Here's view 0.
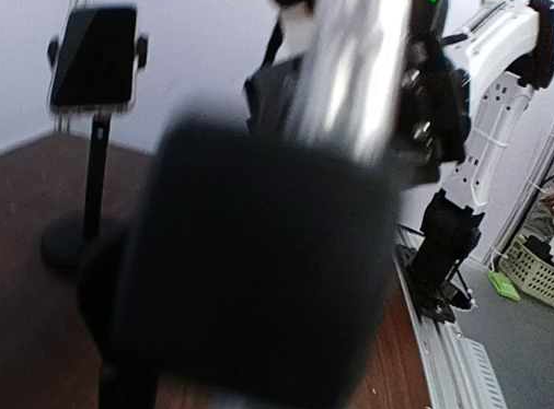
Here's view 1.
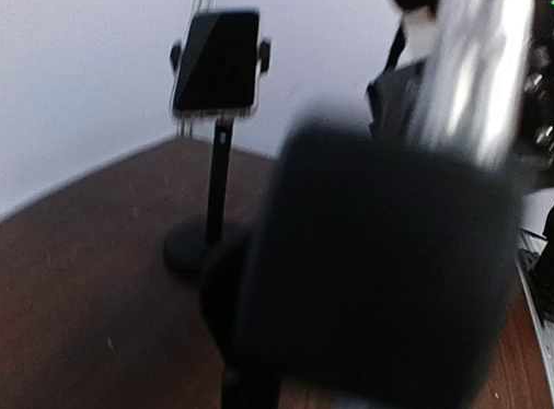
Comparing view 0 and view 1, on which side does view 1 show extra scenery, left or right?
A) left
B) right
A

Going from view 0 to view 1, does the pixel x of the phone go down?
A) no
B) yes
A

